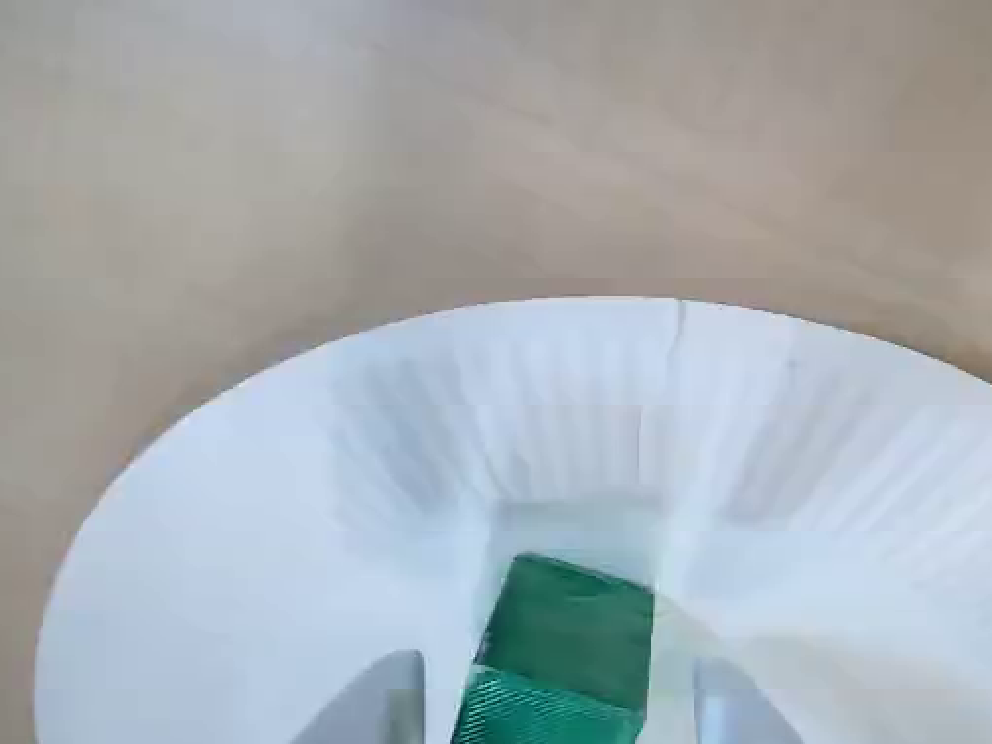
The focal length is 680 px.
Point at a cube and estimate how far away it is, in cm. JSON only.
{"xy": [551, 685], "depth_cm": 8.7}
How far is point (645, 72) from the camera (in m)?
0.077
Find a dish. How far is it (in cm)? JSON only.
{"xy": [896, 500], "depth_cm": 9.3}
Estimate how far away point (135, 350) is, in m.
0.101
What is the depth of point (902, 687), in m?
0.108
